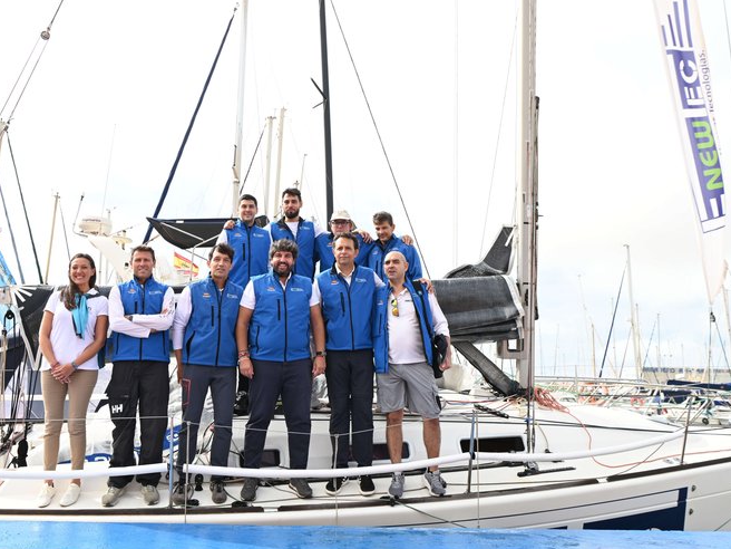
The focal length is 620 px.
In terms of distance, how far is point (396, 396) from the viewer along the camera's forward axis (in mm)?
5081

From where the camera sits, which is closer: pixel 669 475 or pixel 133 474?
pixel 133 474

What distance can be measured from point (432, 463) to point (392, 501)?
55 cm

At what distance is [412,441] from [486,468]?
677 mm

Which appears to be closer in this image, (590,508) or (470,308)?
(590,508)

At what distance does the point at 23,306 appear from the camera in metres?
6.12

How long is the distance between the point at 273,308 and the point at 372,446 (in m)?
1.52

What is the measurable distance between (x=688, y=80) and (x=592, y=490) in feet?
16.0

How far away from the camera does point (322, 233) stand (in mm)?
6023

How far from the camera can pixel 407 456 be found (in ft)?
18.2

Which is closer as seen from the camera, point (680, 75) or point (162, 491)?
point (162, 491)

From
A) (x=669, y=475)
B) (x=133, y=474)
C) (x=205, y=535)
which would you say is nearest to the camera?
(x=205, y=535)

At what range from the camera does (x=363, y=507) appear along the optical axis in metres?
4.37

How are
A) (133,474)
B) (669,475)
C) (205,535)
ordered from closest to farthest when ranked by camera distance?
(205,535)
(133,474)
(669,475)

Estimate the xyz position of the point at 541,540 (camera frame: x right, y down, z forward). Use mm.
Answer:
(992, 1514, 3549)

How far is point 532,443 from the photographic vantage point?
221 inches

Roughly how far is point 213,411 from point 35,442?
9.20 ft

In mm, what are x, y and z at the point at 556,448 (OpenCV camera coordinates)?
(1815, 1660, 5984)

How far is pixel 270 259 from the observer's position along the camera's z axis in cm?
549

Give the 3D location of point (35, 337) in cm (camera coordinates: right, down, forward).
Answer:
(-343, 66, 617)

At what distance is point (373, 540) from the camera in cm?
344

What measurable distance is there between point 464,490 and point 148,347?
2708 millimetres

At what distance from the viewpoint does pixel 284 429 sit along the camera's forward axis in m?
5.52
